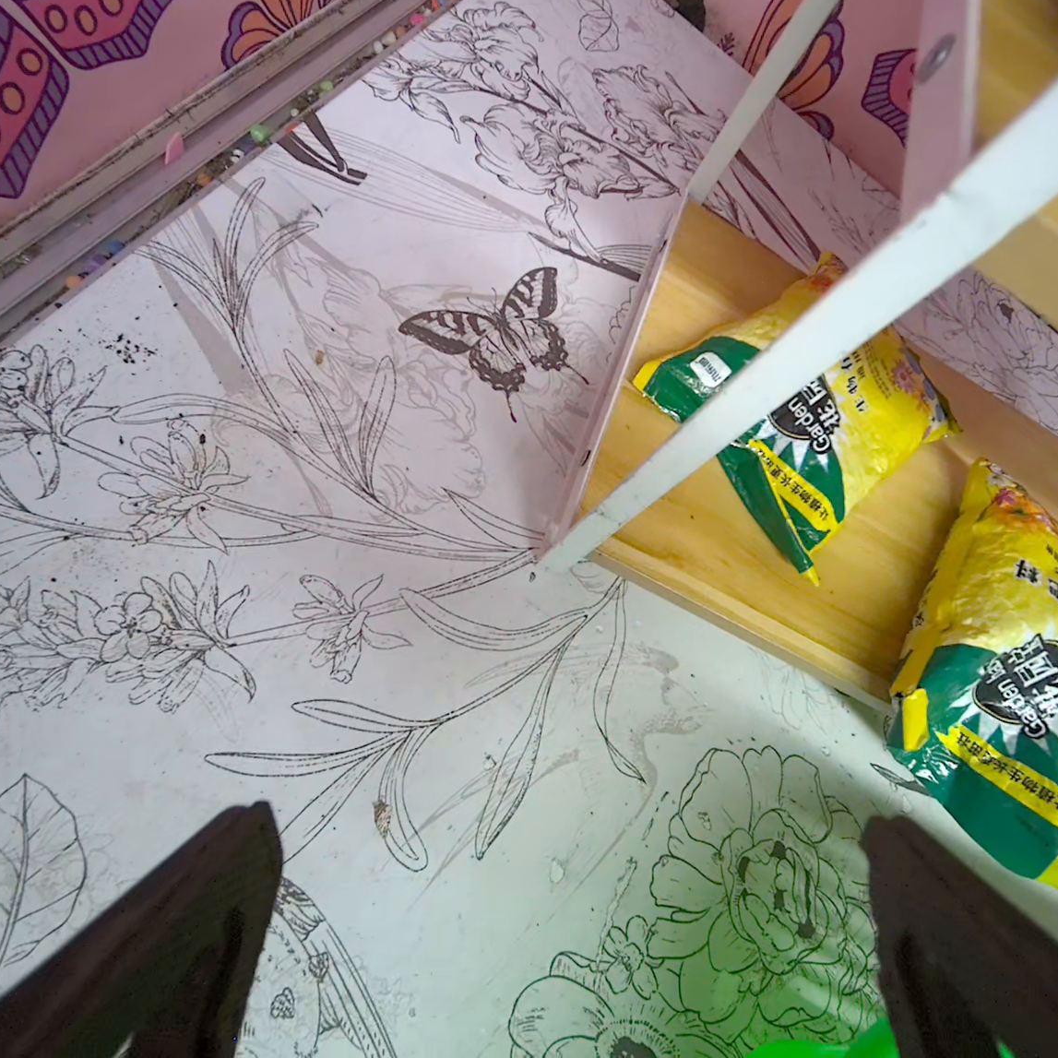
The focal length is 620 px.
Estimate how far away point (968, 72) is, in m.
0.095
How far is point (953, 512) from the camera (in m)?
0.307
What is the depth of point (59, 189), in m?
0.290
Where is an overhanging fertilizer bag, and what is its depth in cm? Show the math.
Location: (1008, 691)
Edges: (974, 837), (1056, 522)
Span in the image = √((1056 - 974)² + (837 - 522)²) = 325 px
Real span ≈ 13.0 cm
Depth = focal length × real span / span in the image = 620 × 13.0 / 325 = 24.8 cm
